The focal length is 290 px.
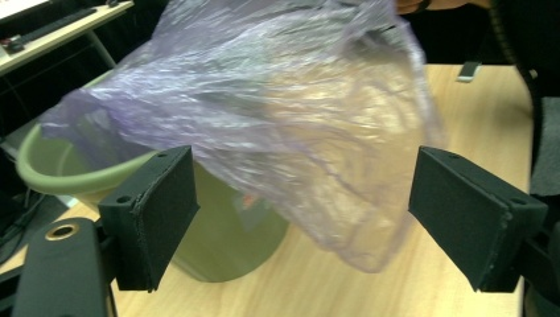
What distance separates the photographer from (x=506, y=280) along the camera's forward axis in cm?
6.5

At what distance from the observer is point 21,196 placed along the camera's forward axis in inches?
64.96

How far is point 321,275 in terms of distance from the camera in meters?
0.294

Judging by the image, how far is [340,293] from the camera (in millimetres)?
276

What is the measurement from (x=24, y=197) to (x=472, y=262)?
2195 millimetres

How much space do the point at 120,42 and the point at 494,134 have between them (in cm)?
232.9

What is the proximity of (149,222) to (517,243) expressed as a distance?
3.26 inches

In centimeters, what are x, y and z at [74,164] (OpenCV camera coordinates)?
(-19.2, 0.5, 26.5)

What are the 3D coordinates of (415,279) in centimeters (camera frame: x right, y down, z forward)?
(12.7, 11.4, 26.8)

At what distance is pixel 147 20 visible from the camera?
2070 mm

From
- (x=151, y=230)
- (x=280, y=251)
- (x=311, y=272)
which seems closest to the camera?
(x=151, y=230)

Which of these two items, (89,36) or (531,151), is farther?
(89,36)

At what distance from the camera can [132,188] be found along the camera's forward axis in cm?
7.1

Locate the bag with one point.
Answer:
[284, 119]

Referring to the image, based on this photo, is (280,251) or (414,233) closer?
(414,233)

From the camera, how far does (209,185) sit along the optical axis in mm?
216

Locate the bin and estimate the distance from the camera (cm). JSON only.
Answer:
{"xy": [226, 218], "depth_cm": 24.8}

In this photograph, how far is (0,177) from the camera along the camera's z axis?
1.553 m

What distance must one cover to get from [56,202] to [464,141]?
197.3 cm
